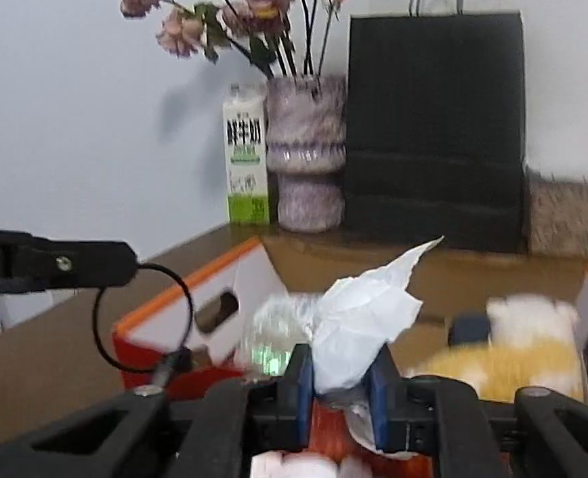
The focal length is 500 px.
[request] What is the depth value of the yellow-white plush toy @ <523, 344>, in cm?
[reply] The depth of the yellow-white plush toy @ <523, 344> is 26.5cm.
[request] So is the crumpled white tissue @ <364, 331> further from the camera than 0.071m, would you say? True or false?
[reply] True
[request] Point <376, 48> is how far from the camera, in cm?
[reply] In this image, the depth of point <376, 48> is roughly 66.3cm.
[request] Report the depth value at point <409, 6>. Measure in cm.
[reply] The camera is separated from point <409, 6> by 71.4cm.
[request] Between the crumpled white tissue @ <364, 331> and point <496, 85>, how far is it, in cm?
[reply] The vector from point <496, 85> to the crumpled white tissue @ <364, 331> has a length of 56.5cm.
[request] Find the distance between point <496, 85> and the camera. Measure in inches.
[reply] In camera coordinates, point <496, 85> has a depth of 23.2in.
